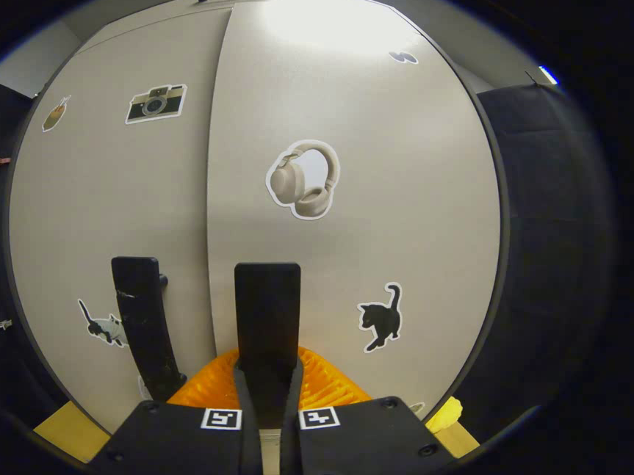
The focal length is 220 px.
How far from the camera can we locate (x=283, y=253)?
0.495ft

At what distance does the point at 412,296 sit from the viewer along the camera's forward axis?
18.3cm

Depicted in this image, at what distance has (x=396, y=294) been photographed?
0.584ft

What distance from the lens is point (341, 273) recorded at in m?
0.163

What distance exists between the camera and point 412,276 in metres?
0.182

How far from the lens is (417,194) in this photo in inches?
7.23
